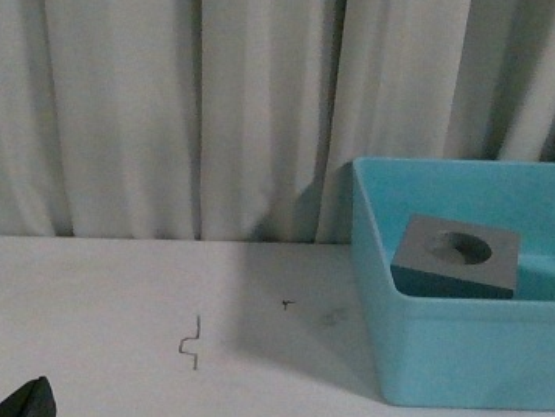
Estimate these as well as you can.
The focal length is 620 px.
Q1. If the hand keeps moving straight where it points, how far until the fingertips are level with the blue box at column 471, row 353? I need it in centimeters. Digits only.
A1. 25.2

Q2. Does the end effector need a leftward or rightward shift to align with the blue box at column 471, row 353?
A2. right

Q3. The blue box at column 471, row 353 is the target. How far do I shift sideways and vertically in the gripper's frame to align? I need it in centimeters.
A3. 15.1 to the right, 19.8 down

